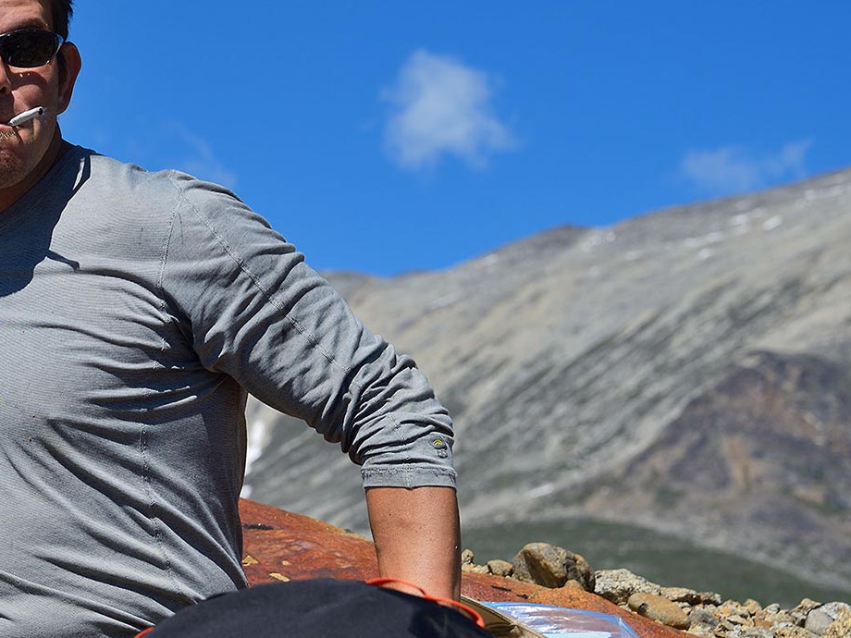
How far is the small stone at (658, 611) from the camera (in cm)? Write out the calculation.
Endpoints: (629, 596), (689, 622)
Physical span ~ 26.2 cm
Span in the image = sqrt((689 - 629)**2 + (622 - 596)**2) = 65 px
Focal length ~ 1420 px
Depth = focal length * physical span / span in the image = 1420 * 26.2 / 65 = 572.4 cm
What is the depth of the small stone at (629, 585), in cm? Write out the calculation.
Endpoints: (594, 588), (660, 588)
Physical span ~ 28.7 cm
Span in the image = 660 - 594 = 66 px
Depth = focal length * physical span / span in the image = 1420 * 28.7 / 66 = 617.5 cm
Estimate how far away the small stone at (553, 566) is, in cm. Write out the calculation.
Endpoints: (512, 560), (595, 583)
Physical span ~ 36.4 cm
Span in the image = sqrt((595 - 512)**2 + (583 - 560)**2) = 86 px
Depth = focal length * physical span / span in the image = 1420 * 36.4 / 86 = 601.0 cm
